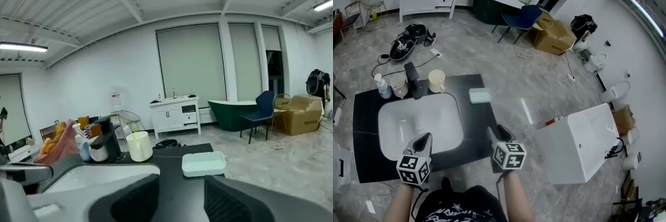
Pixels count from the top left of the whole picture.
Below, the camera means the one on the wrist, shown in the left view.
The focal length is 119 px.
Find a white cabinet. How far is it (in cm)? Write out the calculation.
Location: (177, 115)
Opposite edges: (151, 119), (199, 113)
Size in pixels = √((199 - 151)² + (119 - 113)²) = 48 px
True size ≈ 100.3 cm
Depth = focal length × true size / size in pixels = 119 × 100.3 / 48 = 248.7 cm
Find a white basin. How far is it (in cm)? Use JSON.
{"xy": [99, 179], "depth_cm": 33.7}
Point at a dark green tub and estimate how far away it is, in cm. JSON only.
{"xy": [232, 110], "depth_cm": 215.7}
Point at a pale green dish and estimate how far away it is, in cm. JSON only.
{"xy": [204, 165], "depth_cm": 33.6}
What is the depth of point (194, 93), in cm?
293.3
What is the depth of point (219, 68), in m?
2.806
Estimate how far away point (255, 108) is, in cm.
202.0
